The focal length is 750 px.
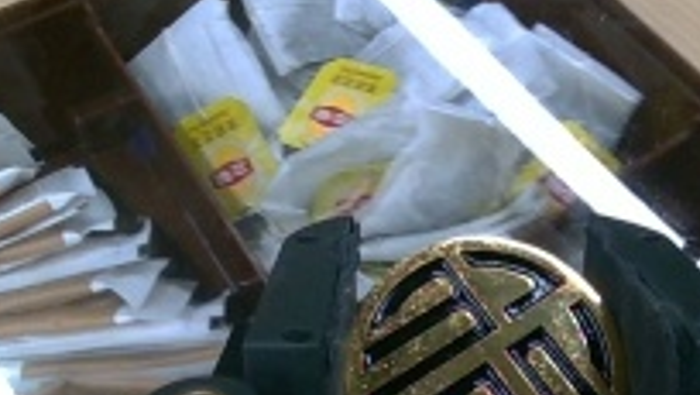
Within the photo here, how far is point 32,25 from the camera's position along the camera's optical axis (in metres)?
0.21

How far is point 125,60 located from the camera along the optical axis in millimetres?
233

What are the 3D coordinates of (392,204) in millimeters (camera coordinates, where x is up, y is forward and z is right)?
(-2, 197, 12)

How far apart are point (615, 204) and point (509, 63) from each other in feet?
0.17

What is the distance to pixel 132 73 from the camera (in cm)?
23.2

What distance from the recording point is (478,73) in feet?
0.70

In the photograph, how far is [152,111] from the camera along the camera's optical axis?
0.687 feet

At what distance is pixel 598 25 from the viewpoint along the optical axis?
0.717 ft

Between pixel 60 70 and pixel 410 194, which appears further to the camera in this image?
pixel 60 70

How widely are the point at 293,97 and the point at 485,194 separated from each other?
64 mm

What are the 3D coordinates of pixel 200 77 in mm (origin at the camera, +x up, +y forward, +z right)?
(34, 220, -42)

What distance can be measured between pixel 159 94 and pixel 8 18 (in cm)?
4.3

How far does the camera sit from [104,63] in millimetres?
228

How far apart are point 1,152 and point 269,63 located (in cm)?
7.6

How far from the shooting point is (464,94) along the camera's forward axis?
21.3 cm

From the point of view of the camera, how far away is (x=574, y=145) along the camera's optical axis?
0.22 meters

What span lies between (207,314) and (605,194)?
0.363 feet

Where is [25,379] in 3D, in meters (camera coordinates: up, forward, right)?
(-0.039, 0.161, -0.068)
